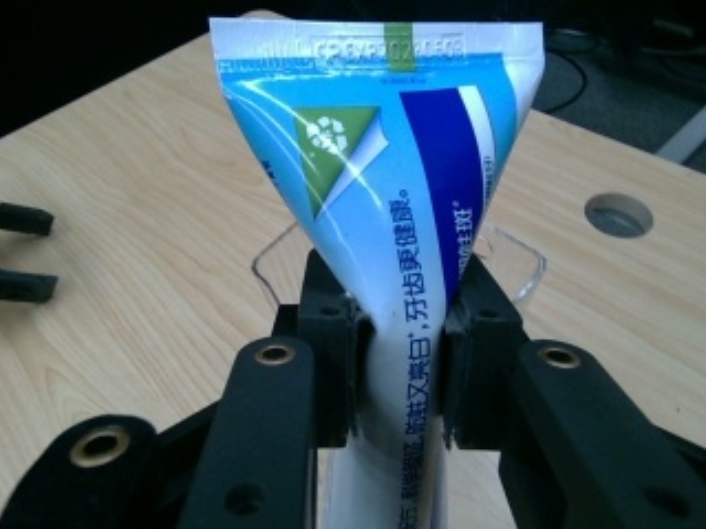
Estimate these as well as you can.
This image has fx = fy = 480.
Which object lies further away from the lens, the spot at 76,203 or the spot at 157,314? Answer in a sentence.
The spot at 76,203 is more distant.
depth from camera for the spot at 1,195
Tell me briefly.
460 millimeters or so.
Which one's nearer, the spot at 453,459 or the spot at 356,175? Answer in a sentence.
It's the spot at 356,175.
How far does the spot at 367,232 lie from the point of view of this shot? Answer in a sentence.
I'd estimate 81 millimeters.
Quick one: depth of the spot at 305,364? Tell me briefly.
Looks like 70 millimeters.
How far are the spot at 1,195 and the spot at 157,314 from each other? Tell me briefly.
About 247 millimeters, straight-line.
